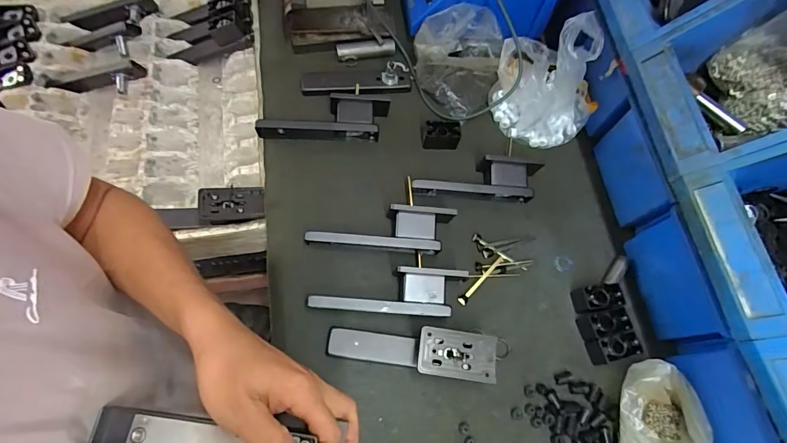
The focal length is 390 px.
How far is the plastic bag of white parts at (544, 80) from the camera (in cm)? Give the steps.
Endpoints: (566, 20), (565, 143)
Real span ≈ 17.2 cm
Span in pixels = √((566 − 565)² + (143 − 20)²) = 123 px
Distance = focal length × real span / span in pixels = 390 × 17.2 / 123 = 54.5 cm
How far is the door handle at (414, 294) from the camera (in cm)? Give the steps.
Endpoints: (307, 297), (451, 307)
Real span ≈ 17.1 cm
Span in pixels = √((451 − 307)² + (307 − 297)²) = 144 px
Distance = focal length × real span / span in pixels = 390 × 17.1 / 144 = 46.3 cm
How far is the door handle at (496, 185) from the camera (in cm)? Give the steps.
Endpoints: (410, 180), (534, 189)
Real span ≈ 17.3 cm
Span in pixels = √((534 − 410)² + (189 − 180)²) = 124 px
Distance = focal length × real span / span in pixels = 390 × 17.3 / 124 = 54.4 cm
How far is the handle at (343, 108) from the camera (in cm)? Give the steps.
Endpoints: (255, 123), (378, 126)
Real span ≈ 17.5 cm
Span in pixels = √((378 − 255)² + (126 − 123)²) = 123 px
Distance = focal length × real span / span in pixels = 390 × 17.5 / 123 = 55.5 cm
